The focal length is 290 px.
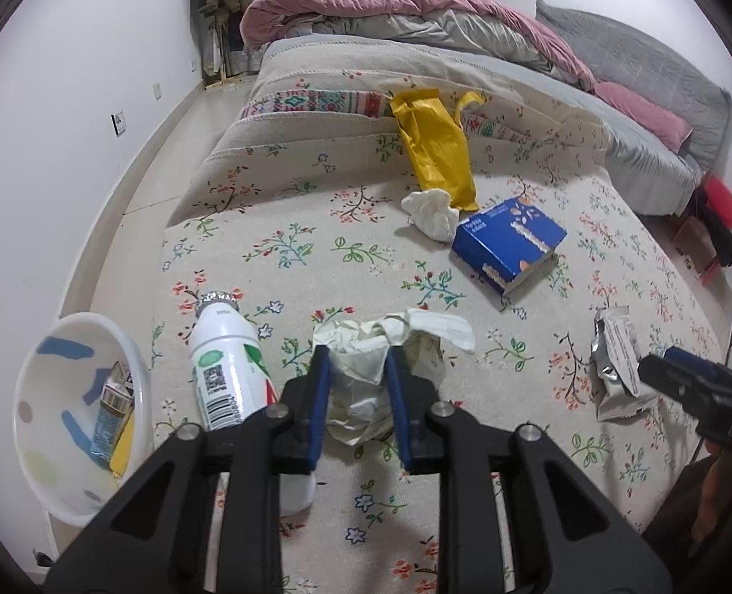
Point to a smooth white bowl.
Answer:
(81, 410)

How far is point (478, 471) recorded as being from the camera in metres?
0.054

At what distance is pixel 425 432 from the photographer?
0.073m

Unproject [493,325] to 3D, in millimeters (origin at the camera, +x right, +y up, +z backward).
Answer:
(82, -19, -176)

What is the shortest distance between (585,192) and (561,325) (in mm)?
263

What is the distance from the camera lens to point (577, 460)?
121 millimetres

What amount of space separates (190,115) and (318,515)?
1.920 metres

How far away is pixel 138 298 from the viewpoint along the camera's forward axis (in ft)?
1.725

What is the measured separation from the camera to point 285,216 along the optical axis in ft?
0.729

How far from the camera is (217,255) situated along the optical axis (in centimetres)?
19.3

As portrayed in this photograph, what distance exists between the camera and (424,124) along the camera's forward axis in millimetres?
214

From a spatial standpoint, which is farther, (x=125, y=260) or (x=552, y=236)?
(x=125, y=260)

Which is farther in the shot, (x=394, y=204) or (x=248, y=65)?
(x=248, y=65)

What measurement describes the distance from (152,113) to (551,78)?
1779 mm

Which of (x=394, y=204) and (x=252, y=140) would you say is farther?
(x=394, y=204)

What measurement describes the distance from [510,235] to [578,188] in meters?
0.241

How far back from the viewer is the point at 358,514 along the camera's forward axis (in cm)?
11.0

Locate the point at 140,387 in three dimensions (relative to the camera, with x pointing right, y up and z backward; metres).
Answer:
(-0.150, -0.063, -0.147)
